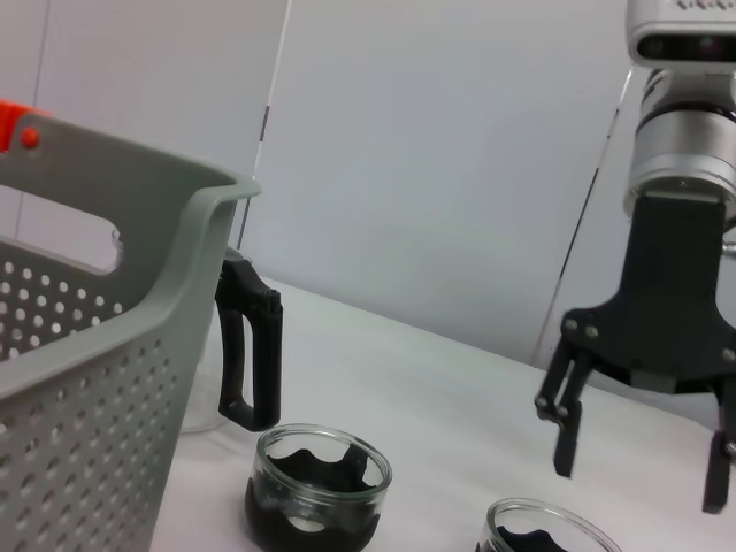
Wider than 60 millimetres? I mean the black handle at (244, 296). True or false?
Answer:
False.
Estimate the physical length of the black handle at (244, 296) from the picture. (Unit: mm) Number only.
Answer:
107
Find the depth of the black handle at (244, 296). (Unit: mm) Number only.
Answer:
434
